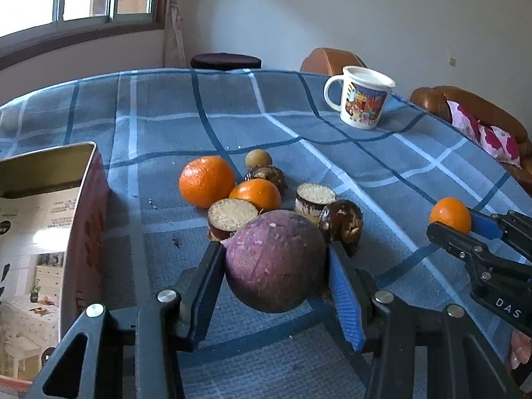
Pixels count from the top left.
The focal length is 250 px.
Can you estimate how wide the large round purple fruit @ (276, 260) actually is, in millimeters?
about 47 mm

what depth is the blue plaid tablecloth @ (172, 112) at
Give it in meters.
about 0.338 m

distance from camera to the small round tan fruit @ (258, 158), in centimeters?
about 25.0 cm

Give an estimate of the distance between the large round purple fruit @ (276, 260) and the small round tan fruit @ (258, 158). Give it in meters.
about 0.165 m

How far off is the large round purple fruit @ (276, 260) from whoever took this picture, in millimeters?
about 95 mm

